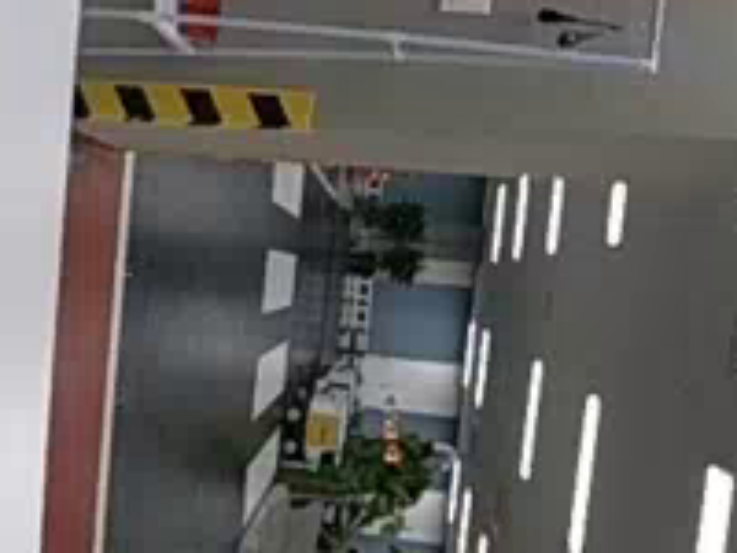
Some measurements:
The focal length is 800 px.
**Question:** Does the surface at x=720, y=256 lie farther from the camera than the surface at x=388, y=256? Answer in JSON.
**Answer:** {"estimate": false}

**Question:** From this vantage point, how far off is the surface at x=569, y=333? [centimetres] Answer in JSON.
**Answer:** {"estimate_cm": 767}

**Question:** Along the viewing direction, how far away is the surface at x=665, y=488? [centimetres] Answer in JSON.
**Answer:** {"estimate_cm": 484}

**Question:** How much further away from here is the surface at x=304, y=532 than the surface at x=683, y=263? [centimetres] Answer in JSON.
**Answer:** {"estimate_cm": 421}

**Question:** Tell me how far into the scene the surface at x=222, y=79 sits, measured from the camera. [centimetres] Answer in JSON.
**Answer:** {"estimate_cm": 212}

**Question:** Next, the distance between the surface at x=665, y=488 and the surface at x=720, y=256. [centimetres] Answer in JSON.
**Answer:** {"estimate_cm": 137}

